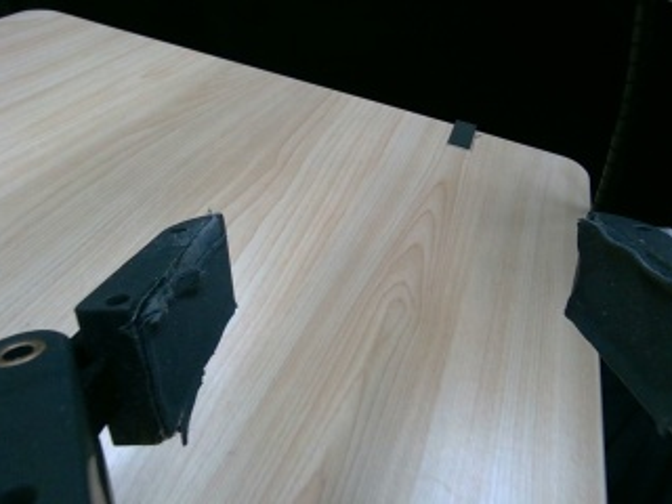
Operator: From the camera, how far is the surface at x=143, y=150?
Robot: 34.9 centimeters or so.
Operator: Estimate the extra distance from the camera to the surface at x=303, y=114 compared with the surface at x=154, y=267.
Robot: The surface at x=303, y=114 sits 32.7 centimeters further back.
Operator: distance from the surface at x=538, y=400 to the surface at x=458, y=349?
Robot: Close to 4.7 centimeters.
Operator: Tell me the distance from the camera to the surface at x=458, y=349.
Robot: Maybe 24.3 centimeters.
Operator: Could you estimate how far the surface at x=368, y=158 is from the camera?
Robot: 37.0 centimeters from the camera.
